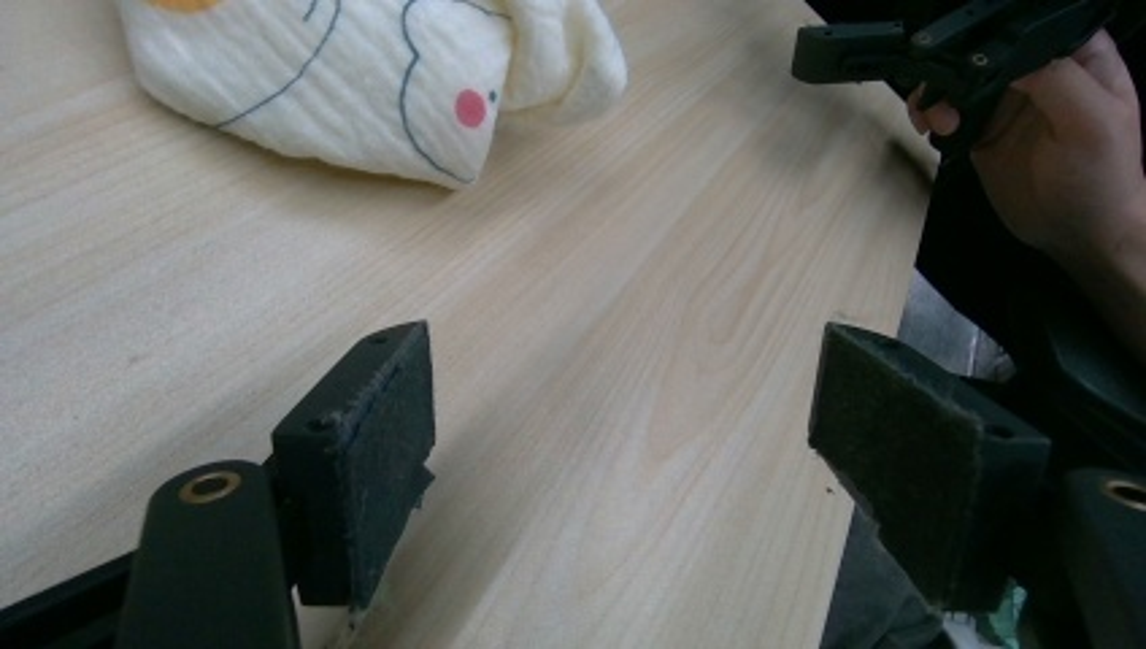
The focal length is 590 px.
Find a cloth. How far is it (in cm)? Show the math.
Location: (366, 74)
Edge pixels: (147, 94), (623, 94)
Span in the image = 623 - 147 = 476 px
Physical span ≈ 11.5 cm
Depth = focal length × physical span / span in the image = 590 × 11.5 / 476 = 14.3 cm
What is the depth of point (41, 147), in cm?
12.4
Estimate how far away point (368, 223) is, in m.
0.154
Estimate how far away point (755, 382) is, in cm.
20.1
